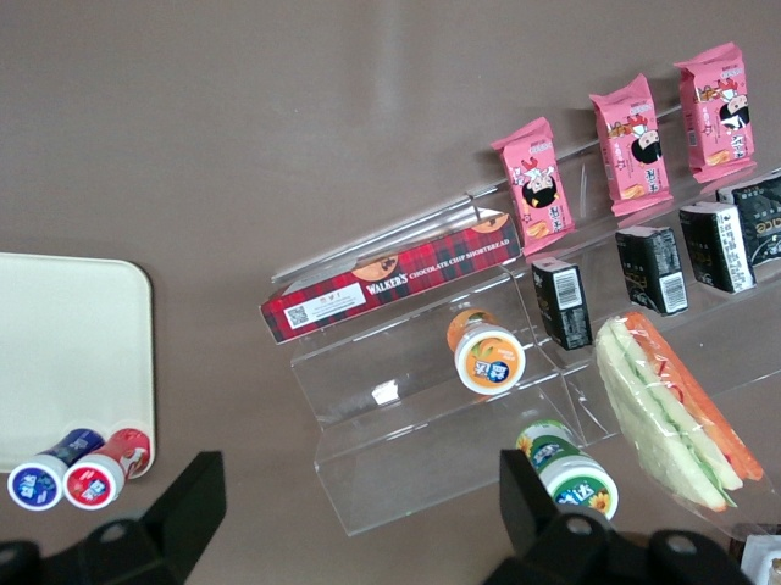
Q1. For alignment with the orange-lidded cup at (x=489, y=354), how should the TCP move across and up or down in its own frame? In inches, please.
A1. right: 3.3 in, down: 0.9 in

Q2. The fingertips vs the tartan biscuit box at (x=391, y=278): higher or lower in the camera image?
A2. lower

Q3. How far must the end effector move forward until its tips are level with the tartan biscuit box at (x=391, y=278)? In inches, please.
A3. 10.7 in

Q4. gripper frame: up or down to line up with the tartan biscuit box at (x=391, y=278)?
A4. up

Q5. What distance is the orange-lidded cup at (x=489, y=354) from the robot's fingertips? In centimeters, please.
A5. 23.3 cm

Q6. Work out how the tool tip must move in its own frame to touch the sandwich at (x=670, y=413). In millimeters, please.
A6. right: 208 mm, down: 57 mm, forward: 178 mm

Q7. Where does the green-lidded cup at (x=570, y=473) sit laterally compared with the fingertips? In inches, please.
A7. right: 5.2 in

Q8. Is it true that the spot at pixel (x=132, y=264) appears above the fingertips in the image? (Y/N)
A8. Y

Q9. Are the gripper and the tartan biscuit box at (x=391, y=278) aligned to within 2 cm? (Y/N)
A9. N

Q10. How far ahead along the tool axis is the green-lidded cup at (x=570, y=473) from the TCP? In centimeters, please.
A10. 16.2 cm

